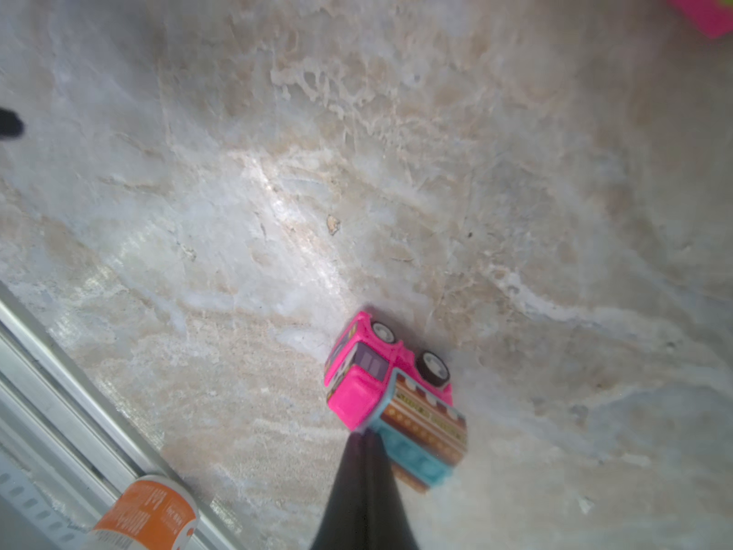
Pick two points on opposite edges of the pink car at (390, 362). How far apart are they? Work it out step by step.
Real size ≈ 4.1 cm
Opposite edges: (324, 378), (431, 353)
Apparent size = sqrt((431 - 324)^2 + (378 - 353)^2) = 110 px
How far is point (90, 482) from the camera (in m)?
0.187
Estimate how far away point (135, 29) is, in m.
0.099
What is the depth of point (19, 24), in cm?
10.4
